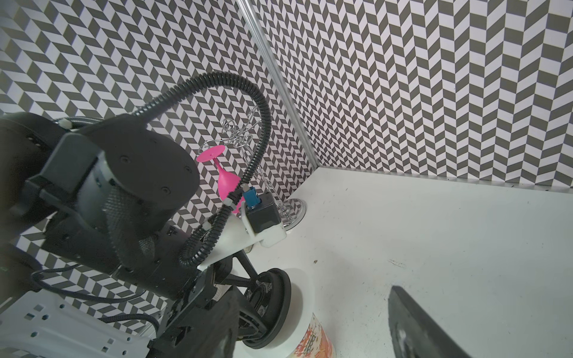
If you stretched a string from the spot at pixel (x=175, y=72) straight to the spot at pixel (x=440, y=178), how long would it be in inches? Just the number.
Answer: 32.1
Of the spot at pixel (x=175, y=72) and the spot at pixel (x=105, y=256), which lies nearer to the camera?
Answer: spot at pixel (x=105, y=256)
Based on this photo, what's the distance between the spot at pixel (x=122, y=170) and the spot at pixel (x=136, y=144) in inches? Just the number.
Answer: 0.8
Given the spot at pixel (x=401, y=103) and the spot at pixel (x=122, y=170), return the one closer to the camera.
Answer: spot at pixel (x=122, y=170)
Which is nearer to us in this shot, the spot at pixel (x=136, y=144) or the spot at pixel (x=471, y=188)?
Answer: spot at pixel (x=136, y=144)
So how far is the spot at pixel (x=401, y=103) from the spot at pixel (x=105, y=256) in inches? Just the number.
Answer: 23.6
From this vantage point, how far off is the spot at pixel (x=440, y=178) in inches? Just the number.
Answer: 22.1
